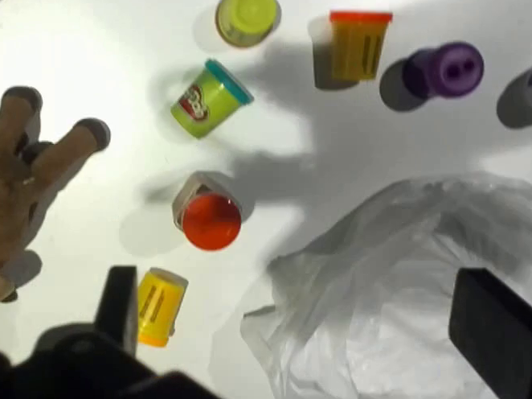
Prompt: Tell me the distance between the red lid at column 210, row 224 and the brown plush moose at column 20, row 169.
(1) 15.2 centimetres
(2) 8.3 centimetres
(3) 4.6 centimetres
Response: (1)

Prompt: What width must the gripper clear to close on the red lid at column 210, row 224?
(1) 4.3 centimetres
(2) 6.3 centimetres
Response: (1)

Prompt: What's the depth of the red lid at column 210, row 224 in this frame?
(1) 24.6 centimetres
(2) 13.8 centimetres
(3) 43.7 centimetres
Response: (3)

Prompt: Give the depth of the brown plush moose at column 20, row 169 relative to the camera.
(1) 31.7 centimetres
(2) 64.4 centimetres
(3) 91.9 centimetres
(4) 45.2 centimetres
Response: (4)

